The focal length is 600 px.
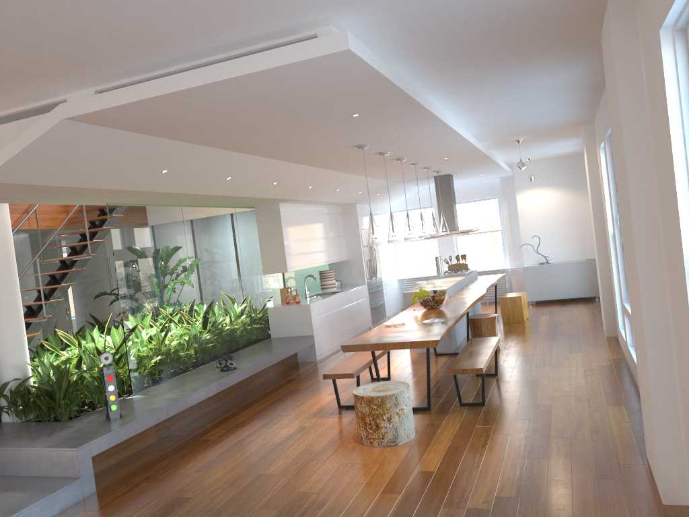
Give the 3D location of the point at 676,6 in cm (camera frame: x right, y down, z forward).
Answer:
(124, -94, 223)

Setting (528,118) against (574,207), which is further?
(574,207)

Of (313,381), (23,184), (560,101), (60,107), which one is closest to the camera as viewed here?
(60,107)

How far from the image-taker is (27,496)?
4067mm

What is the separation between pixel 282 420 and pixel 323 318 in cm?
315

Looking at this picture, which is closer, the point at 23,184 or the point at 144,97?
the point at 144,97

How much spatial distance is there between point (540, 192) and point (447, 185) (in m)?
2.54

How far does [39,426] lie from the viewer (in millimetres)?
5071

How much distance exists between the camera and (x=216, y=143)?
15.8ft

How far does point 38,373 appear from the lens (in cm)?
547

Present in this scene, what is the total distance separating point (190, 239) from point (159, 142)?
272cm

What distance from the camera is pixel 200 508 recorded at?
3.89 metres

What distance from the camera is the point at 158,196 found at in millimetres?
5815

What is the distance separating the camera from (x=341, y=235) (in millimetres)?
10570

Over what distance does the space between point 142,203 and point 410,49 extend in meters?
3.74

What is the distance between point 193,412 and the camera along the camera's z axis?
6.09 m

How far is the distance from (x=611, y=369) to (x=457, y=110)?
3.03m

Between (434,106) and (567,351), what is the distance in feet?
12.5

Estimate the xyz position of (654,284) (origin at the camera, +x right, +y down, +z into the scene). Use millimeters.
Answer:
(1636, 137, 3151)

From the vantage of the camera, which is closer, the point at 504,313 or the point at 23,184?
the point at 23,184

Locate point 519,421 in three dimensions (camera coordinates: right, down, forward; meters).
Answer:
(1.41, 1.31, 4.83)

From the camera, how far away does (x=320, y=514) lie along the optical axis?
3.59 m

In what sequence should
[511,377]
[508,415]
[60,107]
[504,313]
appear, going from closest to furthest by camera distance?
[60,107]
[508,415]
[511,377]
[504,313]
